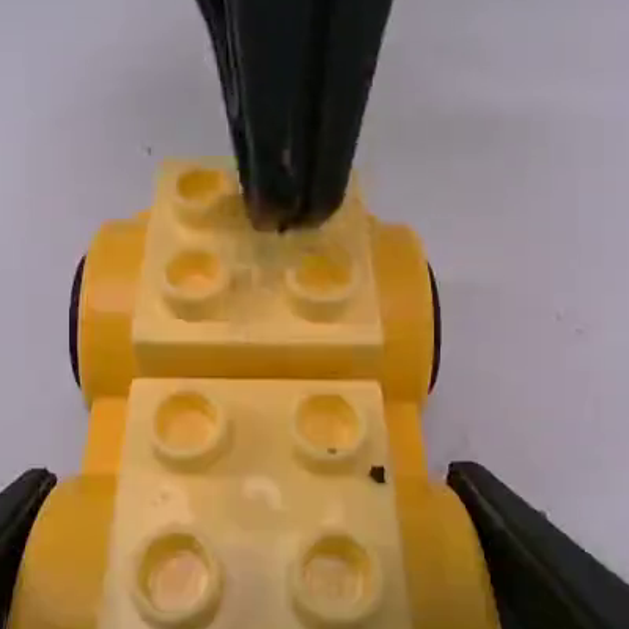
<question>Tell me the gap between the fingertips and the block at (257, 521).</question>
<answer>I estimate 1.1 in.</answer>
